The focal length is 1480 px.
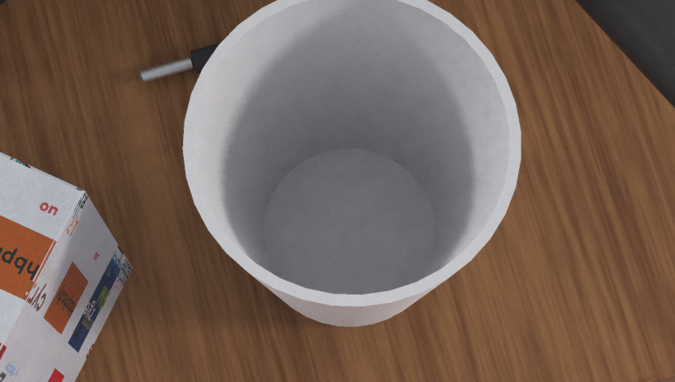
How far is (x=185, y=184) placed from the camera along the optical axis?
48.1 cm

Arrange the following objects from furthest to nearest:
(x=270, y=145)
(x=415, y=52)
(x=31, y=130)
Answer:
(x=31, y=130)
(x=270, y=145)
(x=415, y=52)

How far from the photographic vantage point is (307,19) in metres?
0.400

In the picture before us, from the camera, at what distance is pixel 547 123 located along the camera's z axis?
0.487 m

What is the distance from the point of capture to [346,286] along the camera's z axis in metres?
0.468

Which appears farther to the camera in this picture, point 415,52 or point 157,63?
point 157,63

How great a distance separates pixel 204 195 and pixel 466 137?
0.275ft

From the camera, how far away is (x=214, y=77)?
0.388 m

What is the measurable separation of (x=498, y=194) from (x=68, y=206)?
111mm

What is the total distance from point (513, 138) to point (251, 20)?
0.246ft

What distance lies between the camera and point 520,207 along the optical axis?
479 millimetres

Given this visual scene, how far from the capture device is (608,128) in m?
0.486

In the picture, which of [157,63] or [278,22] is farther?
[157,63]

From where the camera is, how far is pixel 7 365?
384mm

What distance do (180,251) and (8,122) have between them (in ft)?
0.238

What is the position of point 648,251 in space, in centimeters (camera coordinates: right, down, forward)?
(10.0, 1.9, 47.5)

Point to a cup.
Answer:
[352,152]

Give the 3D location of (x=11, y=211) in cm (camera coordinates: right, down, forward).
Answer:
(-8.4, 0.5, 38.1)
